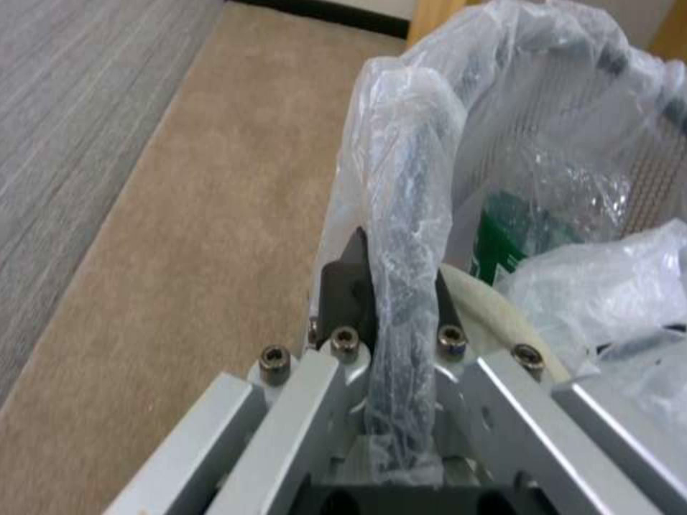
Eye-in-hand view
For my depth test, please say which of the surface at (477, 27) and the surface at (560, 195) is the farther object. surface at (560, 195)
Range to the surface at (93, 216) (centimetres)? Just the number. 58.0
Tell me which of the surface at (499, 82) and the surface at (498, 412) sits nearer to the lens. surface at (498, 412)
